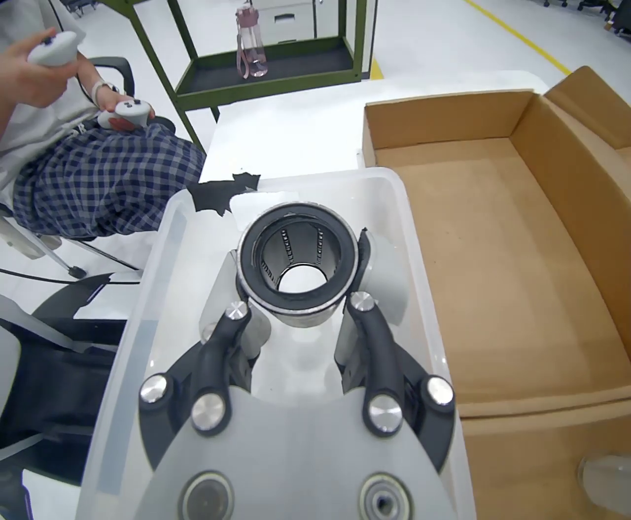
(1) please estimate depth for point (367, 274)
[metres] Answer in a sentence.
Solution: In camera coordinates, point (367, 274) has a depth of 0.100 metres.
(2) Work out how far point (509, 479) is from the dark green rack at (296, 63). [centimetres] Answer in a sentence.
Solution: The vector from point (509, 479) to the dark green rack at (296, 63) has a length of 121.0 centimetres.
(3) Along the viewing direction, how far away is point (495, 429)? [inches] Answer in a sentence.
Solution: Point (495, 429) appears at a camera distance of 4.7 inches.
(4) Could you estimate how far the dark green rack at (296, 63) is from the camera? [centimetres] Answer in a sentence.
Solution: Along the camera's viewing axis, the dark green rack at (296, 63) is 92.0 centimetres out.
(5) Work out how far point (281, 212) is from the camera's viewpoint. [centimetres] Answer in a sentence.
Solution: In this image, the depth of point (281, 212) is roughly 11.4 centimetres.
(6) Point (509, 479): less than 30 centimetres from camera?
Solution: yes
